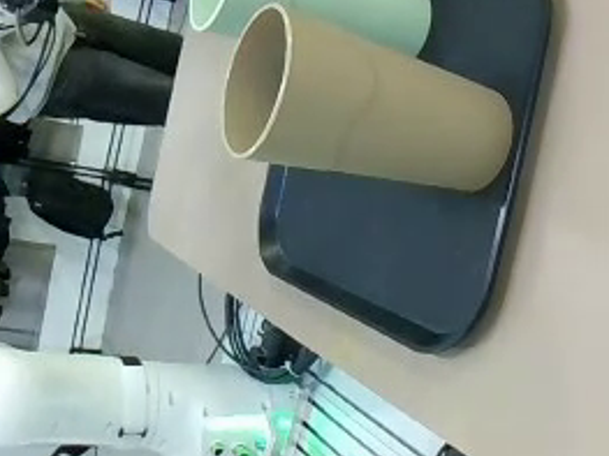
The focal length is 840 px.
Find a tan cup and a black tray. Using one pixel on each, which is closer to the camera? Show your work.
Tan cup: pixel (318, 98), depth ≈ 42.2 cm
Black tray: pixel (394, 253), depth ≈ 59.0 cm
Compare the depths: 42.2 < 59.0
Answer: tan cup
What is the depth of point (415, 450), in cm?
77.5
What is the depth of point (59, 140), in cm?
422.5
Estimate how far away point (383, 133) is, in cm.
45.0
